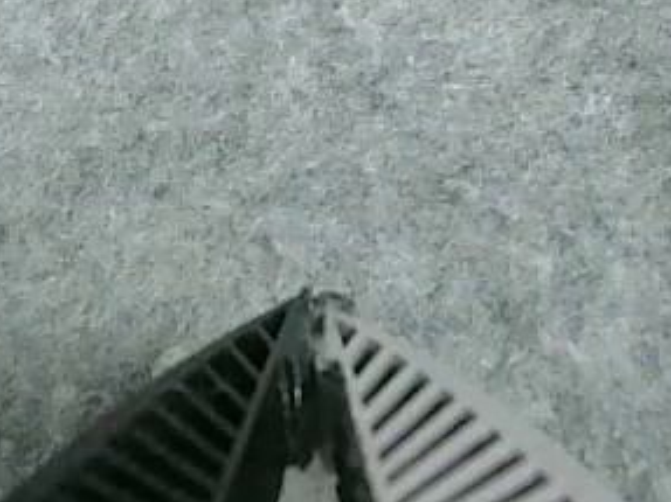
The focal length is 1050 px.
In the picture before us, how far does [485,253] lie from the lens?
19.5 cm

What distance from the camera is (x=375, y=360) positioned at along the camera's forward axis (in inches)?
4.78

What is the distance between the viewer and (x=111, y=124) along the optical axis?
0.23 meters

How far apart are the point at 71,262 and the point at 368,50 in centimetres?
7.6

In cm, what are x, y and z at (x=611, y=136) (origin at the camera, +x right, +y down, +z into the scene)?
(5.2, -2.2, 19.8)

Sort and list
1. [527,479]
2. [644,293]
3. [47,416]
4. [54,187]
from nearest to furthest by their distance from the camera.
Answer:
[527,479], [644,293], [47,416], [54,187]

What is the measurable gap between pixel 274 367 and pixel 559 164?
3.74 inches

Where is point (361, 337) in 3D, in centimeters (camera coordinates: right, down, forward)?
(0.3, 1.0, 12.6)

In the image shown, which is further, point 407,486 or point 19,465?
point 19,465

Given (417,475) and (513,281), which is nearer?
(417,475)

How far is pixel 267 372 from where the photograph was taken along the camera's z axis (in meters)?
0.12

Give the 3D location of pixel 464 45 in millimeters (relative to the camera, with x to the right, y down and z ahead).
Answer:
(27, -42, 215)

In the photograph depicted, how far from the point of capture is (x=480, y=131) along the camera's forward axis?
20.6 cm

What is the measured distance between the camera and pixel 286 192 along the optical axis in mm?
211

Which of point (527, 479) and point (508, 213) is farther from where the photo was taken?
point (508, 213)

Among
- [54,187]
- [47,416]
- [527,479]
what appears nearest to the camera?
[527,479]

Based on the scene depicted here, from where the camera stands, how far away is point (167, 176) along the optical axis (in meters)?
0.22

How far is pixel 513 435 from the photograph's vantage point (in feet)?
0.34

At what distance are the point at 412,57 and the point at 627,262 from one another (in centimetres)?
6.3

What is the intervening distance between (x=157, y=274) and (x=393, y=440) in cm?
11.4

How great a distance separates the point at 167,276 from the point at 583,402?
8.4 centimetres

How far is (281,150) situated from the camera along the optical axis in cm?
21.6

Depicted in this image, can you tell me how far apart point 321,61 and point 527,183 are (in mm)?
54
